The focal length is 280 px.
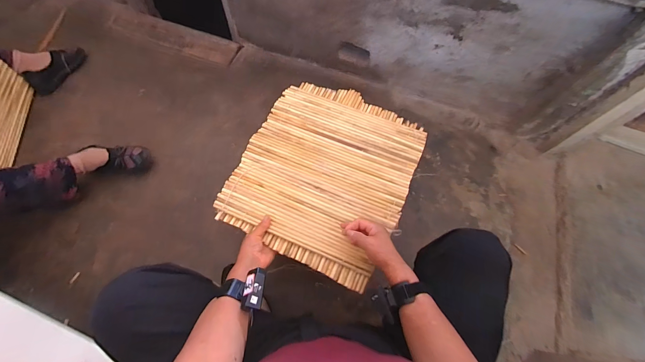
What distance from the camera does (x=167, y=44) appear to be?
1.214 m

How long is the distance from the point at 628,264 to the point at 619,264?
0.089 feet

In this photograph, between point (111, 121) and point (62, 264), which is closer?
point (62, 264)

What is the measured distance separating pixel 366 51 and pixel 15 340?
128.1 cm

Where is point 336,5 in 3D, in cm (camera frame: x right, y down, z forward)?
(4.7, -60.3, 96.7)

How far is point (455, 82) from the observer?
106.2 centimetres

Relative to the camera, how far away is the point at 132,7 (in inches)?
50.19

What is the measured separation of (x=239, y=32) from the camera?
3.880 feet

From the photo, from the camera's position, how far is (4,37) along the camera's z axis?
3.745ft

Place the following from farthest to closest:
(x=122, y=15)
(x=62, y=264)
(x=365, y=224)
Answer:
(x=122, y=15), (x=62, y=264), (x=365, y=224)

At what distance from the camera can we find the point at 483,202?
3.227ft

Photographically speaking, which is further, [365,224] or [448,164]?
[448,164]

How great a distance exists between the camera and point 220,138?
101.4 cm

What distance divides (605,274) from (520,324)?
310 millimetres

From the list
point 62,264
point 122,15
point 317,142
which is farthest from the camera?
point 122,15

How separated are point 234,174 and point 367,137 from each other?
353mm

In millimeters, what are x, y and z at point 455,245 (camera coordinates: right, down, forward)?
(266, 128, 560)

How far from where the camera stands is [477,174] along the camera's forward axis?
1059 mm

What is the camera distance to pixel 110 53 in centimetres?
114.9

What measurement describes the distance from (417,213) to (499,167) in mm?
400

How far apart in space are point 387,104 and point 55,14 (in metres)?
1.522

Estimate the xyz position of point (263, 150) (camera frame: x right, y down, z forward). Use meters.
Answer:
(-0.150, -0.077, 0.720)

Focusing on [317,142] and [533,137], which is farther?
[533,137]
